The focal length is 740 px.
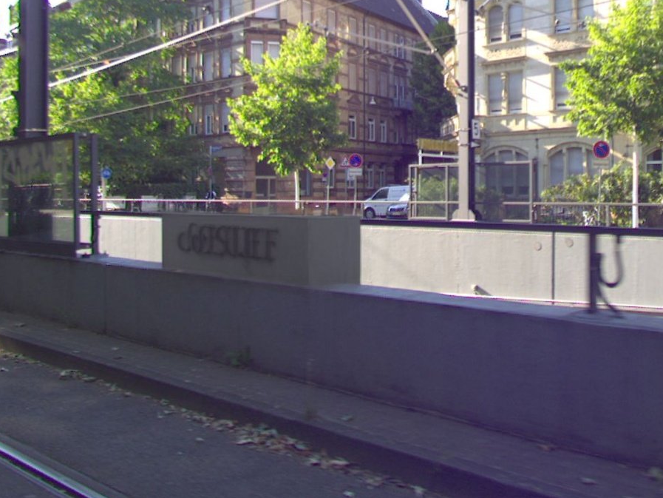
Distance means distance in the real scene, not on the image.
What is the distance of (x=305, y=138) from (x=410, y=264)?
57.2ft

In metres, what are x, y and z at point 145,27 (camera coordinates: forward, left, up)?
(51.98, 12.46, 14.69)

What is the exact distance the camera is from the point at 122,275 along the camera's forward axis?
6908 mm

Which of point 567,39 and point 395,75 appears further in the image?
point 395,75

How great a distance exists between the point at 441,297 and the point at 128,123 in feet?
117

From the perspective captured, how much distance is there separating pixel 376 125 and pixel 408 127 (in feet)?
17.7

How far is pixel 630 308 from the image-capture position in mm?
11480

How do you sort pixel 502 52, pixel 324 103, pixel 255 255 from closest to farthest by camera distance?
pixel 255 255 → pixel 324 103 → pixel 502 52

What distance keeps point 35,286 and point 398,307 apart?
8.39 meters

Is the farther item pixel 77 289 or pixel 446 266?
pixel 446 266

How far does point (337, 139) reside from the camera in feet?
104

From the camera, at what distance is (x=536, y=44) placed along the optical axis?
111 feet

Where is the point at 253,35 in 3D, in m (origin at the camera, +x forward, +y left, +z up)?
(50.04, 5.16, 13.97)

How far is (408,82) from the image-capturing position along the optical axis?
64.7 metres

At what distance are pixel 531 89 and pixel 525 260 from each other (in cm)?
2318

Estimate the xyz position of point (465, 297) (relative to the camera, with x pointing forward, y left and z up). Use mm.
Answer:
(14007, -2559, -901)

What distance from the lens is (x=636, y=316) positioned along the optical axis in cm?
1142

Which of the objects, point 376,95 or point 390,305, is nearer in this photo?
point 390,305

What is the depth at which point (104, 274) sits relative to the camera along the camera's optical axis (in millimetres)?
7122

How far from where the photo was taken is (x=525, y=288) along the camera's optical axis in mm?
12971

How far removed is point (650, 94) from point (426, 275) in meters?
9.66

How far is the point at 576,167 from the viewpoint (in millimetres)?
32958

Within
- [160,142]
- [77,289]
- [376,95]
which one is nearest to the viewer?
[77,289]
